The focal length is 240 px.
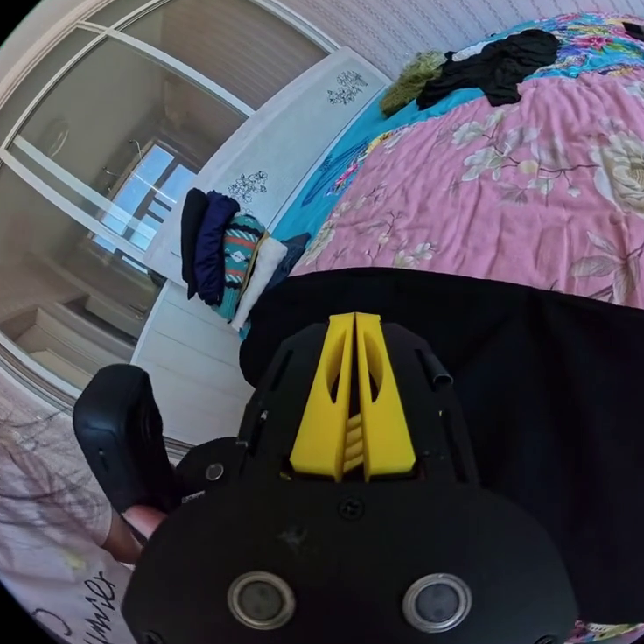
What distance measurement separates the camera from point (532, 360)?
185mm

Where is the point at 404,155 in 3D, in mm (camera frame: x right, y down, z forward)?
(244, -518, 620)

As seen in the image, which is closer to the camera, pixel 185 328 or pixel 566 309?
pixel 566 309

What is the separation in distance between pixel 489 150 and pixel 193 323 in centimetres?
161.8

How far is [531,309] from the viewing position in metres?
0.206

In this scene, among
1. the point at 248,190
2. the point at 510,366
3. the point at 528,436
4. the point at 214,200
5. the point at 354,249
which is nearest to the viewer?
the point at 528,436

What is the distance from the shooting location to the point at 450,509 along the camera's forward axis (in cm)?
4.0

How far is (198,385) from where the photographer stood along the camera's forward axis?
1531 mm

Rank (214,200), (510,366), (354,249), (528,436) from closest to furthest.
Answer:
(528,436)
(510,366)
(354,249)
(214,200)

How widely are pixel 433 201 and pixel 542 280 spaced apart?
29.8 centimetres

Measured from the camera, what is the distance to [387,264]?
0.448 meters

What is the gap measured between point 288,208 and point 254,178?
0.281 m

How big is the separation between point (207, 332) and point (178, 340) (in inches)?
7.76

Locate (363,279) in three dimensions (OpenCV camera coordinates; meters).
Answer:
(0.077, -0.080, 0.450)

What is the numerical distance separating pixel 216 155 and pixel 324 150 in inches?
27.39

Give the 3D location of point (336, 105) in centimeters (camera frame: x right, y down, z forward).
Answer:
(5.6, -156.3, 134.9)

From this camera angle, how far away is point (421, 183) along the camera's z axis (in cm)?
49.0

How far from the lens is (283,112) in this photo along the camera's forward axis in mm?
1240

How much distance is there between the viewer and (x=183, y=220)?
0.754 meters

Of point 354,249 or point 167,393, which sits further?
point 167,393

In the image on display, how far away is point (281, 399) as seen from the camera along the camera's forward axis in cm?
7.8

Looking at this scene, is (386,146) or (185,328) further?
(185,328)

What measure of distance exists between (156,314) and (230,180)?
90.5 cm
